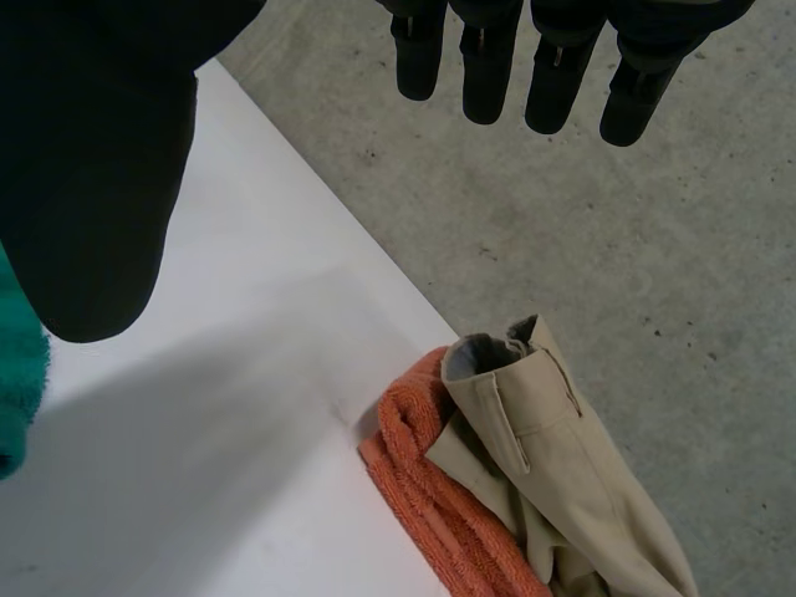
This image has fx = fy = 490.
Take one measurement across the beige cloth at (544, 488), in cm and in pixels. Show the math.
Actual size ≈ 7.9 cm
Opposite edges: (498, 517), (614, 446)
Size in pixels = √((614 − 498)² + (517 − 446)²) = 136 px
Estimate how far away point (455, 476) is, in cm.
28.2
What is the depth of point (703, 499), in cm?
67.7
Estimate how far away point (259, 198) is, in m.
0.47
